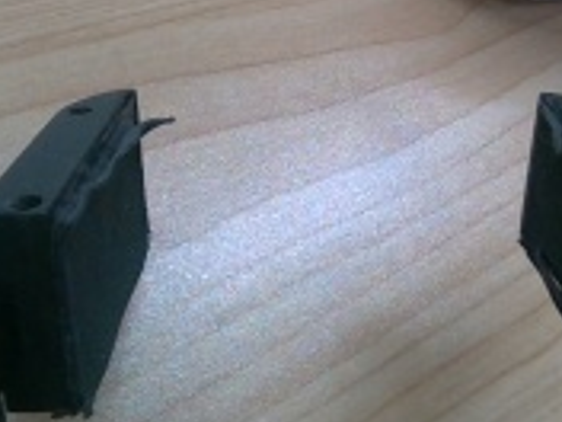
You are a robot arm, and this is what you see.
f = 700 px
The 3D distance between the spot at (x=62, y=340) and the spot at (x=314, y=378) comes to 2 inches.
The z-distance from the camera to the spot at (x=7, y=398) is 3 inches.
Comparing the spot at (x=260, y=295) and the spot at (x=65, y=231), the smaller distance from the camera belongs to the spot at (x=65, y=231).
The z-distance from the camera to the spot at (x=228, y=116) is 5 inches.
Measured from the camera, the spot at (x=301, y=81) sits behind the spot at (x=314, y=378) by 1 inch.
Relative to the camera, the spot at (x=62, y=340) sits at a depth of 3 inches.
